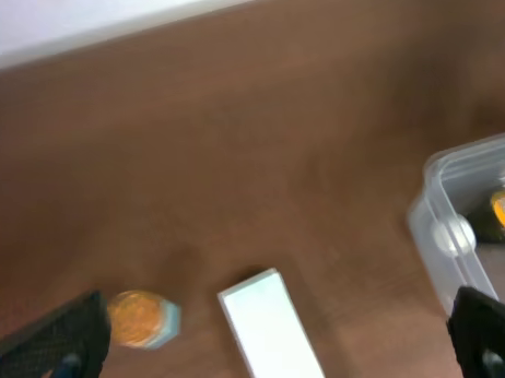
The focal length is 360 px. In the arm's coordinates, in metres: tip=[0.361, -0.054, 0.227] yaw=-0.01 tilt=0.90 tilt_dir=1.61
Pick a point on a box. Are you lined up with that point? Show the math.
Box: at (265, 319)
Spot straight below the gripper: (293, 336)
Error right in the picture ≈ -0.023 m
Error up in the picture ≈ 0.012 m
Picture right, in the arm's axes = (cos(yaw), sin(yaw)) = (cos(-0.01), sin(-0.01)) = (1.000, -0.010)
Picture up, in the arm's axes = (-sin(yaw), cos(yaw)) = (0.010, 1.000)
Move = error right × picture right + error up × picture up = -0.023 × (1.000, -0.010) + 0.012 × (0.010, 1.000) = (-0.023, 0.012) m
Target = tip + move = (0.361, -0.054) + (-0.023, 0.012) = (0.338, -0.042) m
Length of the move = √((-0.023)² + 0.012²) = 0.026 m
Lined up (within 0.02 m)? 0.026 ≥ 0.02, so no
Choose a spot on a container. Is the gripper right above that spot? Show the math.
Container: at (430, 221)
Spot straight below the gripper: (293, 336)
Error right in the picture ≈ 0.110 m
Error up in the picture ≈ 0.085 m
Picture right, in the arm's axes = (cos(yaw), sin(yaw)) = (cos(-0.01), sin(-0.01)) = (1.000, -0.010)
Picture up, in the arm's axes = (-sin(yaw), cos(yaw)) = (0.010, 1.000)
Move = error right × picture right + error up × picture up = 0.110 × (1.000, -0.010) + 0.085 × (0.010, 1.000) = (0.111, 0.084) m
Target = tip + move = (0.361, -0.054) + (0.111, 0.084) = (0.472, 0.030) m
Length of the move = √(0.111² + 0.084²) = 0.139 m
Lined up (within 0.02 m)? 0.139 ≥ 0.02, so no
